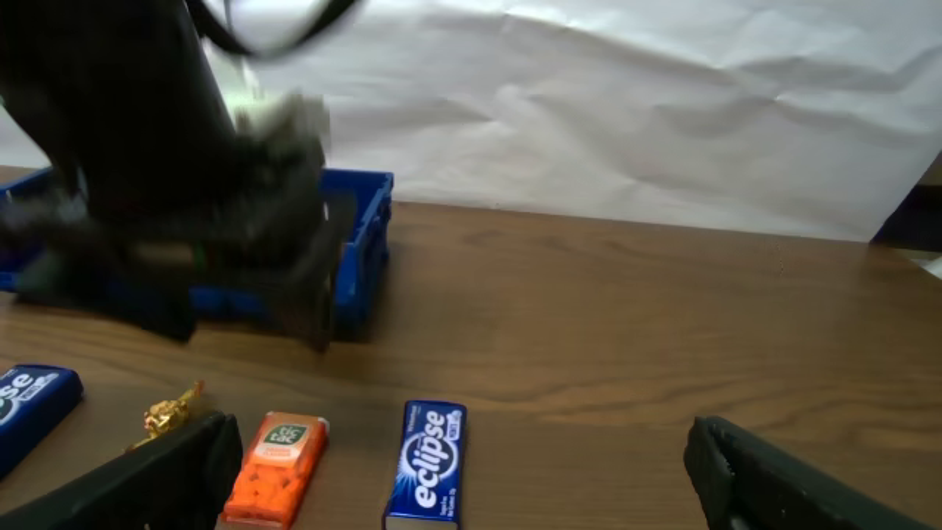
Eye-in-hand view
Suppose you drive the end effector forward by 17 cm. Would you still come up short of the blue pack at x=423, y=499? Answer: No.
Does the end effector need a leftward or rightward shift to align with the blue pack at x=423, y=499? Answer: left
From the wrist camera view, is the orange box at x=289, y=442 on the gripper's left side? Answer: Yes.
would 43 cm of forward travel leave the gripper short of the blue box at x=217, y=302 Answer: No.
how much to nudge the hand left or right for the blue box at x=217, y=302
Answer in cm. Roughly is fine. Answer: 19 to the left
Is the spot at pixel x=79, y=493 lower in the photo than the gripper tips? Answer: Yes.
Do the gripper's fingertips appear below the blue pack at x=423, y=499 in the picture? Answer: No.
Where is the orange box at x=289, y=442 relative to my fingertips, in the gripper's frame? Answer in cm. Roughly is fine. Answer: 10 to the left, 14 down and 12 forward
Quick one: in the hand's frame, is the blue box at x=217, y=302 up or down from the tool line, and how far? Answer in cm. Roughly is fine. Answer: 12 down
